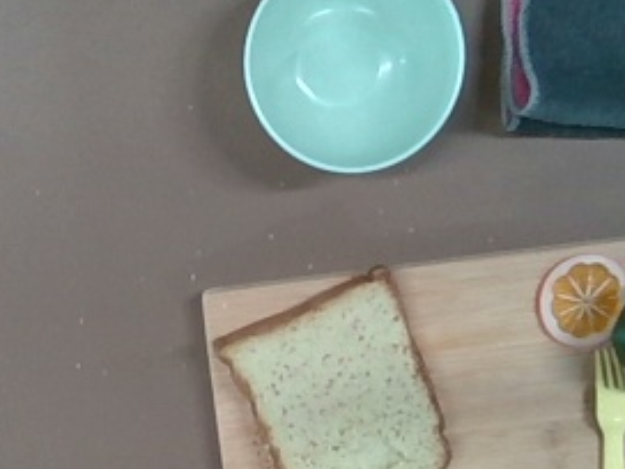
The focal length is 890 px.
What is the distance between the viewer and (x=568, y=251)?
57.3 cm

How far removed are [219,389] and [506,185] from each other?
21.9 cm

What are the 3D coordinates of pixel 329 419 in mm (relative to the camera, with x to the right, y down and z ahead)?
(9, 111, 535)

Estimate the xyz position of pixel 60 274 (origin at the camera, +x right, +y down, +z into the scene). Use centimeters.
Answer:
(-15.8, 2.5, 54.1)

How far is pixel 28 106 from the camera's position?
0.526 m

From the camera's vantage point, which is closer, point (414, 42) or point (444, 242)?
point (414, 42)

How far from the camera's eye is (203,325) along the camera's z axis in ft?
1.830

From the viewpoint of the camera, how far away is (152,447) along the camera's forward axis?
564 millimetres

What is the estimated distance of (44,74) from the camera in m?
0.525

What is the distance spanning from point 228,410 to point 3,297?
0.159 metres

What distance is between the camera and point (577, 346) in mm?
575

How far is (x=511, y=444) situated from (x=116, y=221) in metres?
0.289

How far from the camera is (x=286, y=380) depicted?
531mm

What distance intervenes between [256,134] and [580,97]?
188mm

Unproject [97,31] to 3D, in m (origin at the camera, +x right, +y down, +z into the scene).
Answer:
(-0.129, -0.121, 0.526)

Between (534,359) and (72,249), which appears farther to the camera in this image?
(534,359)

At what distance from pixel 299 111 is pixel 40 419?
25.4 cm

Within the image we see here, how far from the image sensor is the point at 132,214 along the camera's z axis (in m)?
0.543

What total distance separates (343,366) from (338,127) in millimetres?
142

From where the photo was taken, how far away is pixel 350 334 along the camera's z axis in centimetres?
53.7
